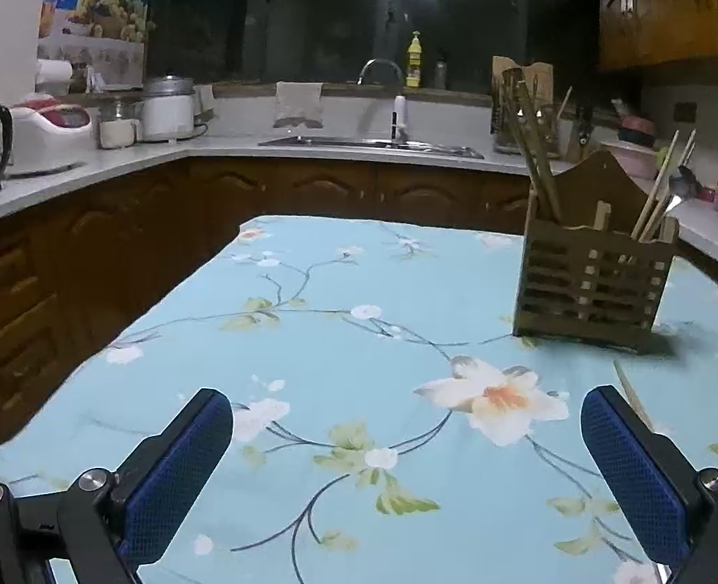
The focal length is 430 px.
- more distant of the spot at (195, 561) / the spot at (317, 289): The spot at (317, 289).
- the spot at (430, 139) depth estimate: 1816 millimeters.
- depth at the spot at (596, 143): 1604 millimeters.
- camera range to the spot at (693, 247): 645 millimeters.
